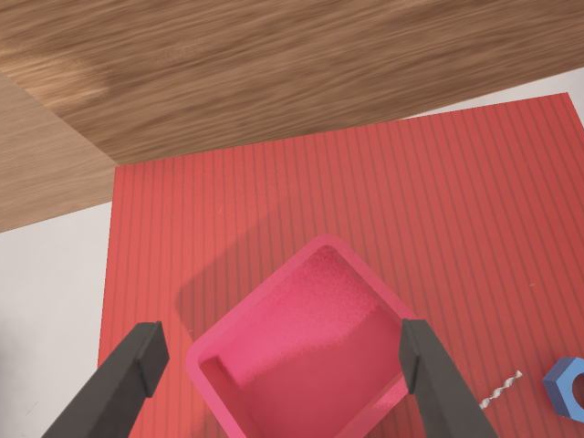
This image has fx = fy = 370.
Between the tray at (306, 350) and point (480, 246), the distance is 135mm.
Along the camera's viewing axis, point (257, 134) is 858mm out.
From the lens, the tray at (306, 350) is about 236mm away.
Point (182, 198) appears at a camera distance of 295mm.
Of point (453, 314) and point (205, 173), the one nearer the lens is point (453, 314).
